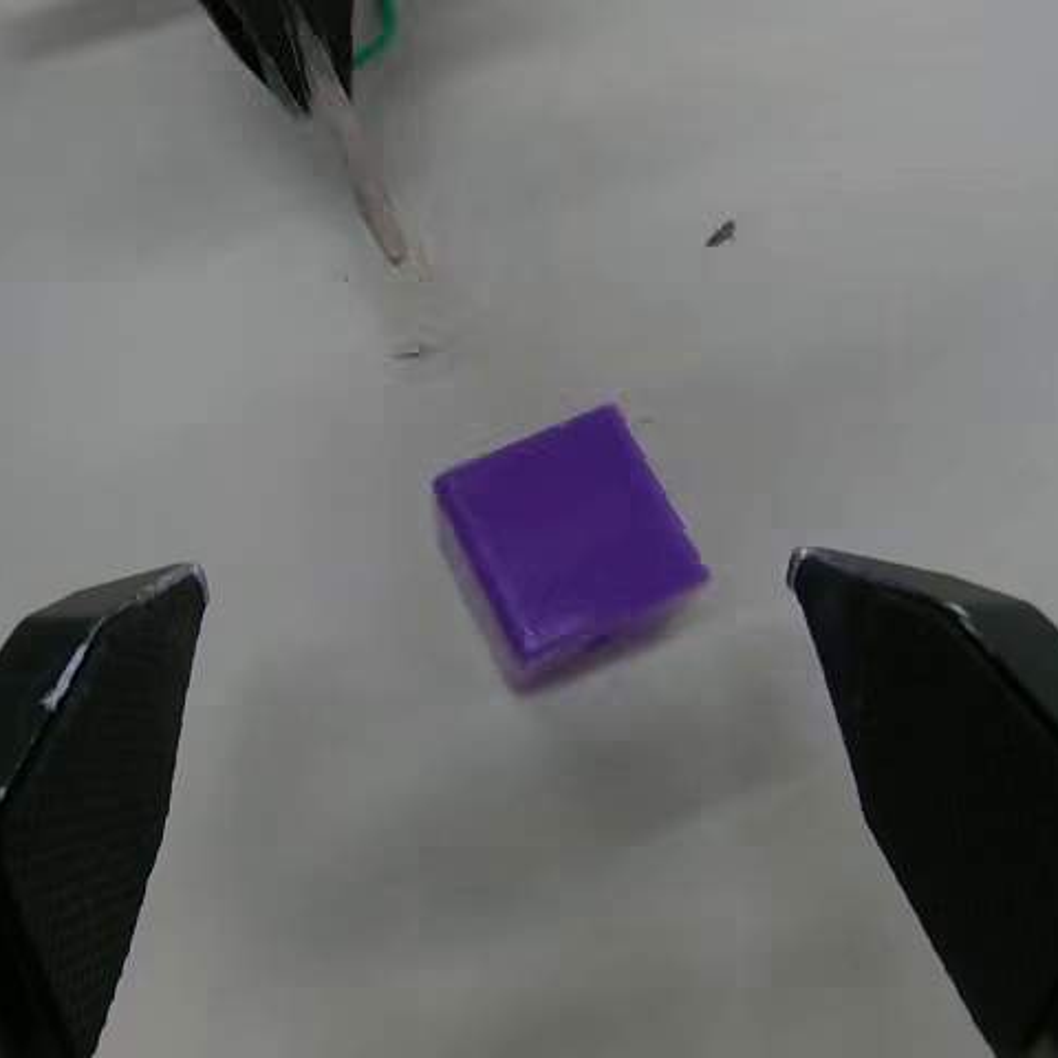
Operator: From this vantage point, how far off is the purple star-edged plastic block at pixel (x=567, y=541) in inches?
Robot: 4.7 in.
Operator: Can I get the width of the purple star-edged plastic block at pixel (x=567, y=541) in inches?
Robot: 1.2 in.
